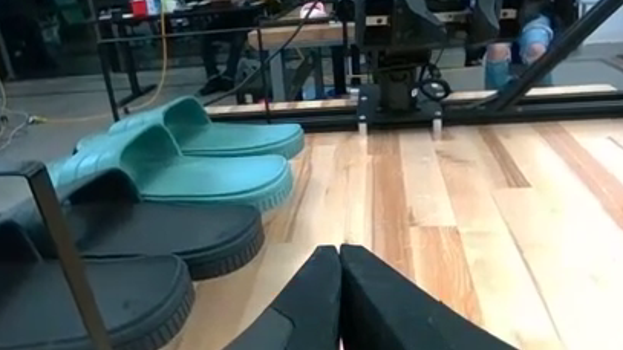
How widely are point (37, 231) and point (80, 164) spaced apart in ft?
0.389

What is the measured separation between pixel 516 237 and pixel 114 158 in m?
0.360

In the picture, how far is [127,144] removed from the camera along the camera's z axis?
1.427ft

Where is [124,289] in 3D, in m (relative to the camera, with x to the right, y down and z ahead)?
(-0.108, 0.066, 0.281)

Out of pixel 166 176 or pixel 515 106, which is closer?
pixel 166 176

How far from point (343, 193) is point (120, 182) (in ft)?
0.814

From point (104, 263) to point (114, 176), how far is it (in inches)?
4.48

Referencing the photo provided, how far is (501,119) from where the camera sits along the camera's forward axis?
28.69 inches

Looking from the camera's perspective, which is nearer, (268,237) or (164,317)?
(164,317)

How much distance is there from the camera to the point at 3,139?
356.8 centimetres

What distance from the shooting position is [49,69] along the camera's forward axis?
15.066 feet

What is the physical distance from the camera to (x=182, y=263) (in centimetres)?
30.4

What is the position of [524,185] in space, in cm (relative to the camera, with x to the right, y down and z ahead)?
(22.8, 1.2, 53.9)

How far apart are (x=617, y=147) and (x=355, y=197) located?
0.340 meters

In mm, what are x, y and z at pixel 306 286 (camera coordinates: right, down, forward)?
(-1, 18, 81)

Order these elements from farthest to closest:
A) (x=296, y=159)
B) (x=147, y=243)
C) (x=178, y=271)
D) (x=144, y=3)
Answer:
(x=144, y=3), (x=296, y=159), (x=147, y=243), (x=178, y=271)

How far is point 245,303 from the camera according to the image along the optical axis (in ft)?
1.273

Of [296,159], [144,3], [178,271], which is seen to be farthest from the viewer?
[144,3]

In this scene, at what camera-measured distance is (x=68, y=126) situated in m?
3.751

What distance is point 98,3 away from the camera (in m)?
4.197

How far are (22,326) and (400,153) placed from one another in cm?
49.1

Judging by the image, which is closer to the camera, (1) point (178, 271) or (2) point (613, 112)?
(1) point (178, 271)

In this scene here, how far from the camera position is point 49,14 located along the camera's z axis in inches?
174.14
